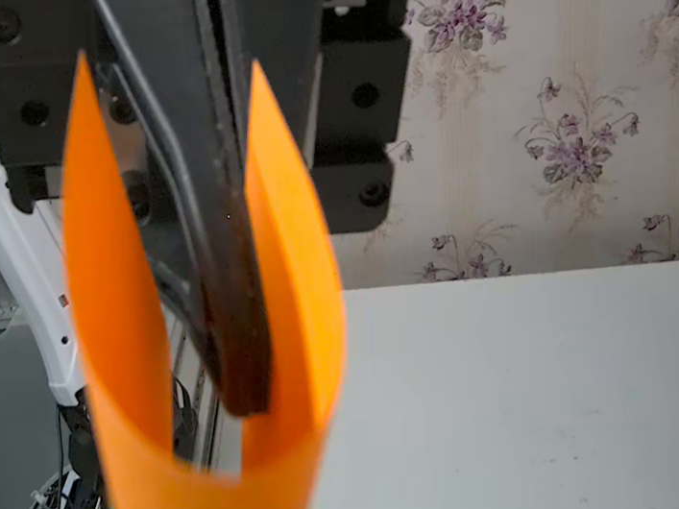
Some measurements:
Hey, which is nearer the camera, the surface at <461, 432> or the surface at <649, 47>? The surface at <461, 432>.
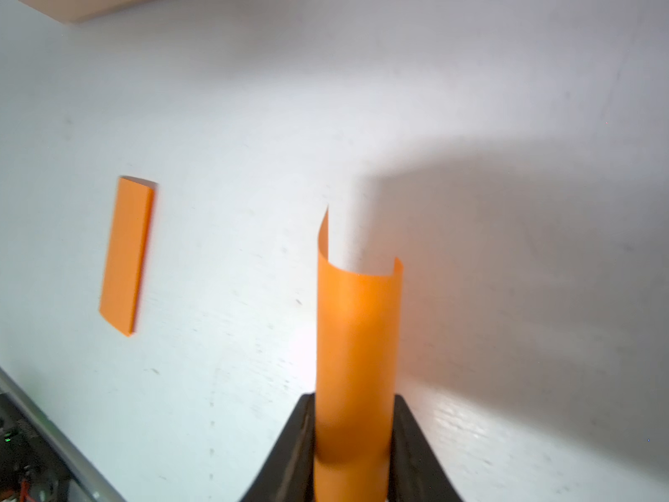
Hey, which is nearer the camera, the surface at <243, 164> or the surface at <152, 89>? The surface at <243, 164>.
